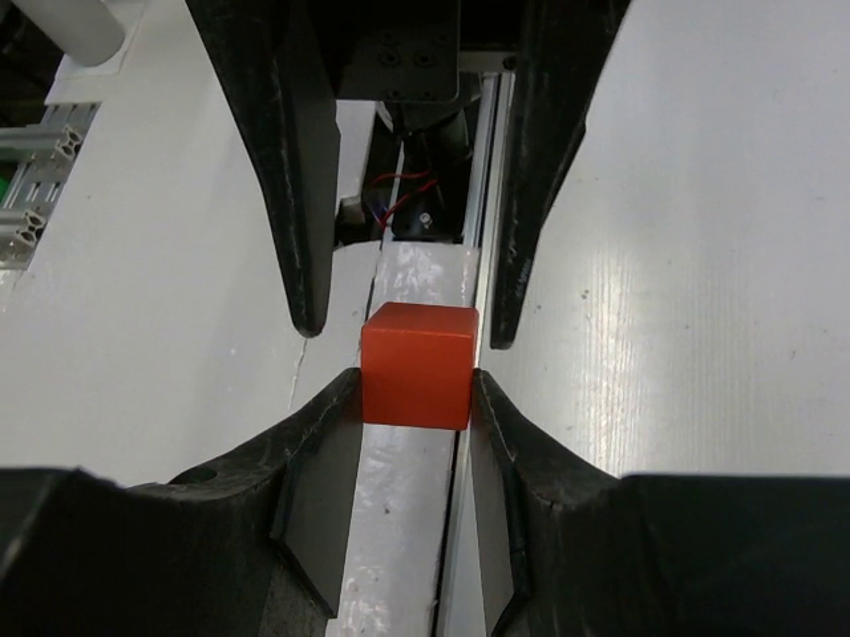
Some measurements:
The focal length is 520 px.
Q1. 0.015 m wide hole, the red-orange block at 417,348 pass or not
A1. nope

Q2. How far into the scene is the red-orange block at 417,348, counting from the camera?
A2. ~13.8 cm

